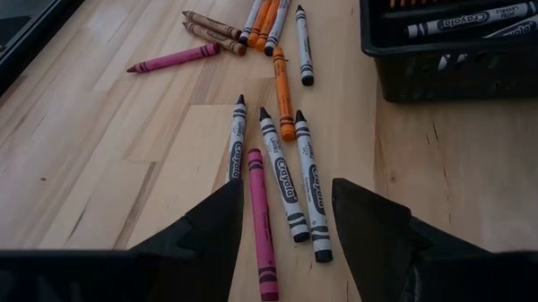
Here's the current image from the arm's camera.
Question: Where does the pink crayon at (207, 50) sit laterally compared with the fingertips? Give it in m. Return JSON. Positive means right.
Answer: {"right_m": -0.061}

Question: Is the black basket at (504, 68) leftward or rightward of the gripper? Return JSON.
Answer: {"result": "right"}

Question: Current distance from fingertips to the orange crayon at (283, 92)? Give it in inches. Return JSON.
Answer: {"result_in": 4.0}

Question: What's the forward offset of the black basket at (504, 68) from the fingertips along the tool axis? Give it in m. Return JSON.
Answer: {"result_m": 0.040}

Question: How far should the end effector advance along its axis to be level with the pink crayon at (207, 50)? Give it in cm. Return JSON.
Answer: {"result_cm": 16.4}

